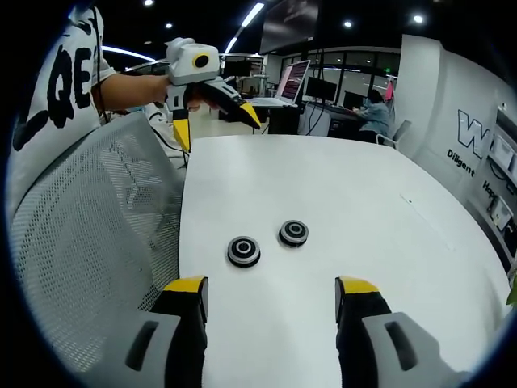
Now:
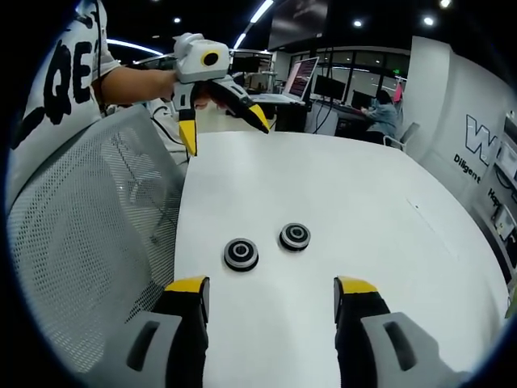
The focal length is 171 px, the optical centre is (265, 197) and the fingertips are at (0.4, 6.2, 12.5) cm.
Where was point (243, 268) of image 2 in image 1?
[246, 264]
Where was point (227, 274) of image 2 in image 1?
[230, 270]
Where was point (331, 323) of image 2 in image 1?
[332, 323]
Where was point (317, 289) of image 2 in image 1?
[316, 283]
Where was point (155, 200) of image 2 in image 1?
[155, 205]
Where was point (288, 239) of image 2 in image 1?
[288, 235]
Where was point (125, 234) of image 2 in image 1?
[127, 238]
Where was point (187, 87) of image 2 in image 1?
[179, 89]
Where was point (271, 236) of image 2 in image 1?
[270, 233]
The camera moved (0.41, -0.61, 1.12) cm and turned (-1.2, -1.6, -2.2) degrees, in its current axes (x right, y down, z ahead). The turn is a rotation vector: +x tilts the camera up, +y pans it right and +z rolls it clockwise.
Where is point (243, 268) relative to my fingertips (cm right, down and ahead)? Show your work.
In image 1: (246, 264)
Lens distortion: small
Corrected for the turn = (246, 264) rotated by (1.2, 1.6, 2.2) degrees = (248, 259)
Disparity in y = 259 - 268 = -9 px, too small to triangulate
Depth ≈ 19.1 cm
Right of the camera ≈ -2.6 cm
Down from the camera ≈ 8.6 cm
Offset = (right, down, depth) - fingertips = (-2.6, 8.6, 19.1) - (0.4, 6.2, 12.5) = (-3.0, 2.4, 6.6) cm
Between the fingers? no
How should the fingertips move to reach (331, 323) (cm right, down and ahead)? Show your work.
In image 1: (332, 323)
Lens distortion: too large to triangulate
Depth ≈ 14.9 cm
Right of the camera ≈ 7.7 cm
Down from the camera ≈ 14.8 cm
Offset = (right, down, depth) - fingertips = (7.7, 14.8, 14.9) - (0.4, 6.2, 12.5) = (7.3, 8.6, 2.4) cm
Between the fingers? no
